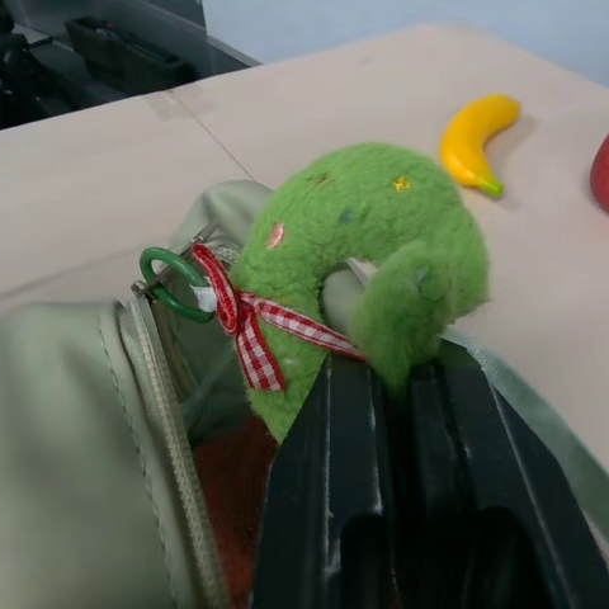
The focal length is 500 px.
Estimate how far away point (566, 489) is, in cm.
6.2
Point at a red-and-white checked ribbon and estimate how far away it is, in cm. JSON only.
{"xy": [239, 310], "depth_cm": 9.8}
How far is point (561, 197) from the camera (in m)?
0.386
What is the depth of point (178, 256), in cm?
12.6
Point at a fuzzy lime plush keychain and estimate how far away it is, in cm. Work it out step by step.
Pixel: (377, 203)
Opposite edges: (228, 330), (475, 223)
Span in the image = √((475 − 228)² + (330 − 223)²) = 269 px
Physical span ≈ 5.1 cm
Distance from the camera = focal length × physical span ÷ span in the image = 500 × 5.1 ÷ 269 = 9.5 cm
